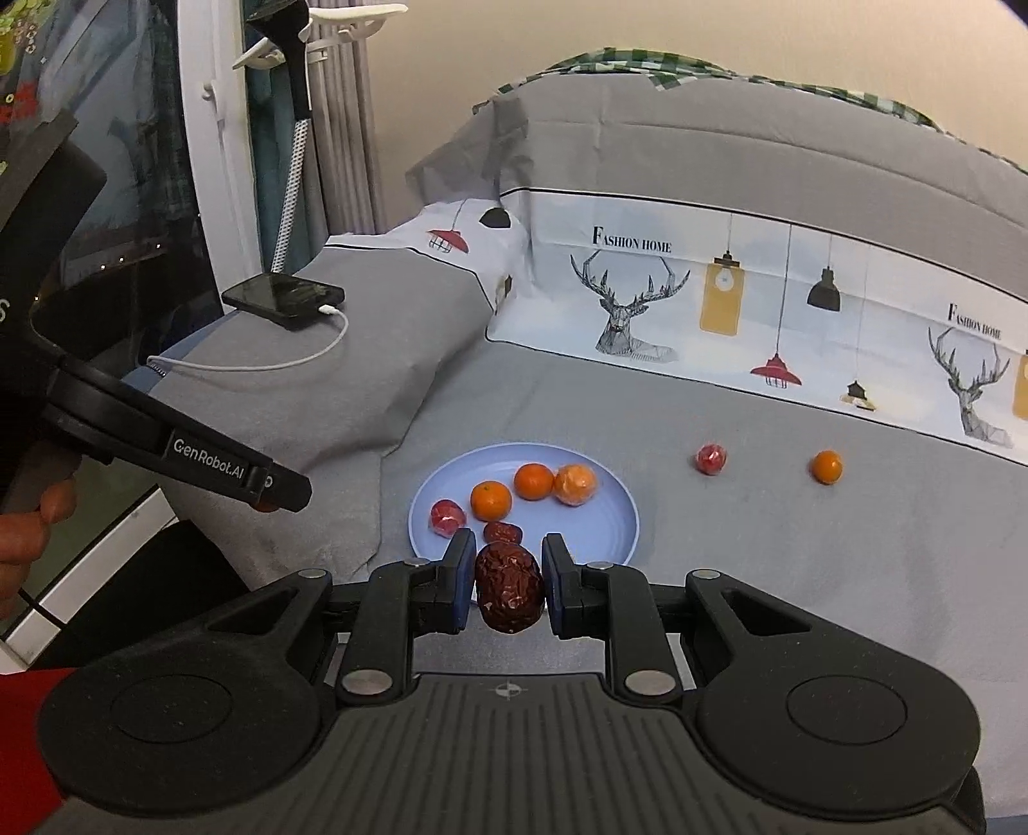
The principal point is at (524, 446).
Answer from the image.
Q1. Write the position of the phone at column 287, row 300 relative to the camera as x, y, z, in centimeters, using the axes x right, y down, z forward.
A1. (-23.7, -13.8, 45.6)

